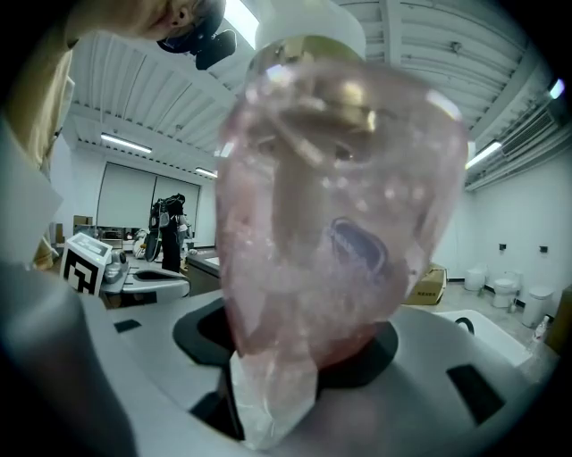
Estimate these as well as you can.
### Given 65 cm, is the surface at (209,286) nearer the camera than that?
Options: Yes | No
No

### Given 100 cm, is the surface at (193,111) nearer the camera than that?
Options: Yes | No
No

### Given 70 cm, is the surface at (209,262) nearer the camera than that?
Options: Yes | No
No

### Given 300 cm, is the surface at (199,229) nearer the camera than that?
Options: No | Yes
No

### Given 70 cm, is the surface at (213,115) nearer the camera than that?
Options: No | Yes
No

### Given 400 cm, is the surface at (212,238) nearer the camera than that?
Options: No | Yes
No

